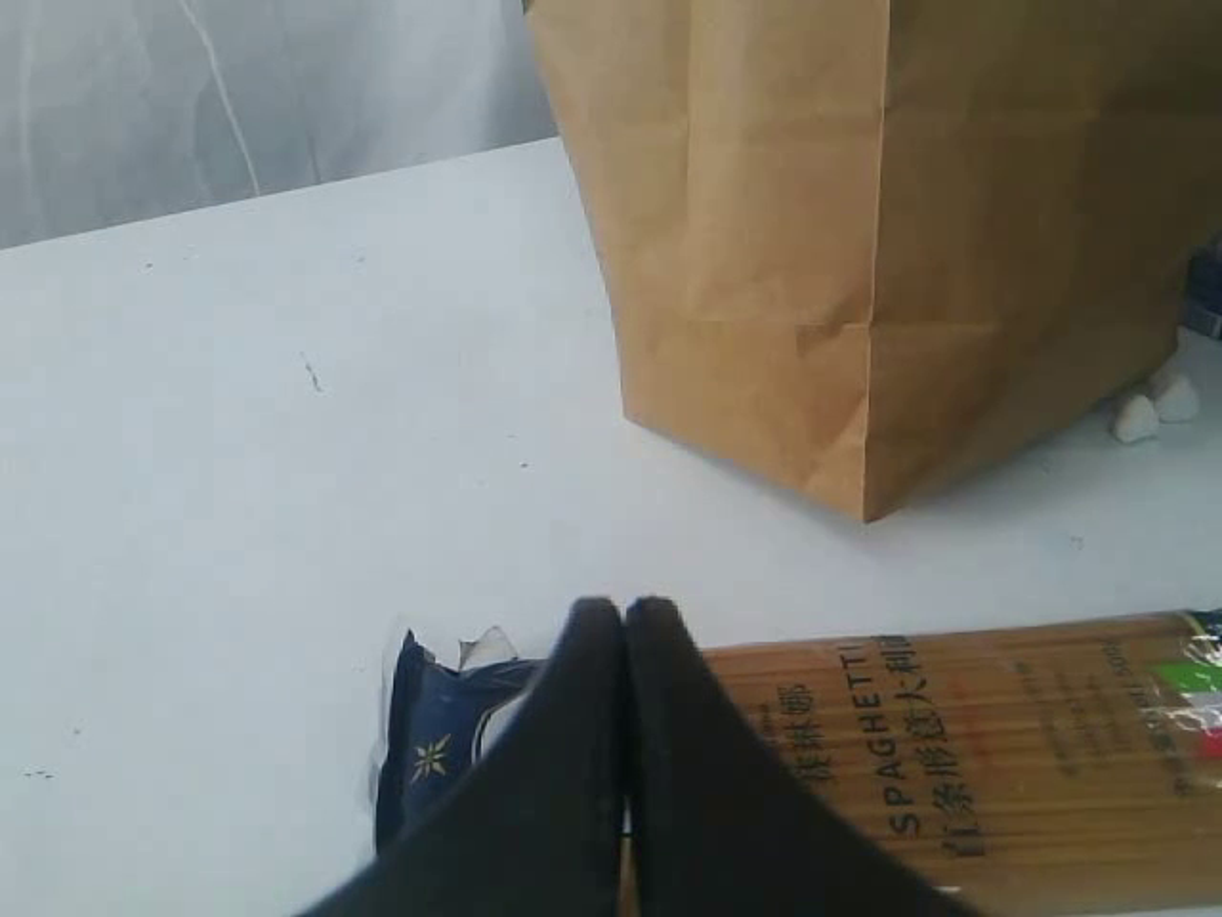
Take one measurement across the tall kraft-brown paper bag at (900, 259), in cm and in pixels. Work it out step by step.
Actual size ~ 21.6 cm
Opposite edges: (602, 259), (1184, 259)
Size in the image = 1184 - 602 = 582 px
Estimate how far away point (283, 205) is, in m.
0.675
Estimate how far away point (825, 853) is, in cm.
6.6
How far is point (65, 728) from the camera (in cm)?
31.0
